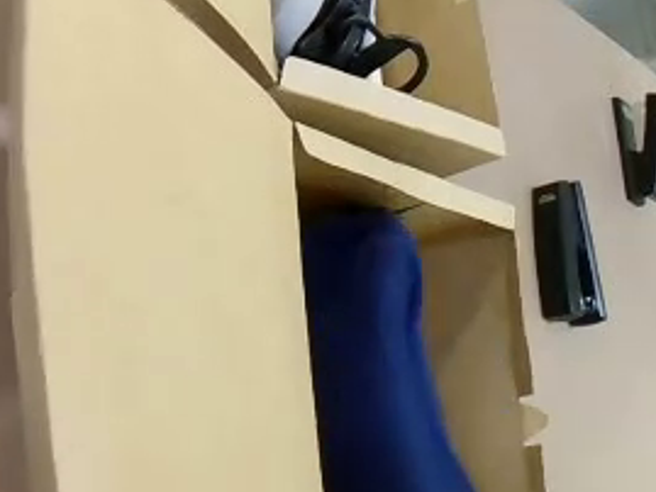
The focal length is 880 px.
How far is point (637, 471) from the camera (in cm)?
80.6
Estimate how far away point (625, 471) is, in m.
0.779
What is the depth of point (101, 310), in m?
0.198
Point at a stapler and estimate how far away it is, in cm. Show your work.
Position in the image: (564, 249)
Edges: (549, 183), (577, 324)
Size in the image = √((577 - 549)² + (324 - 183)²) = 144 px
Physical size ≈ 12.0 cm
Distance from the camera = focal length · physical size / size in the image = 880 · 12.0 / 144 = 73.3 cm
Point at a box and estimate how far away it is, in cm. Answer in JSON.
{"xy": [164, 176], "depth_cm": 24.0}
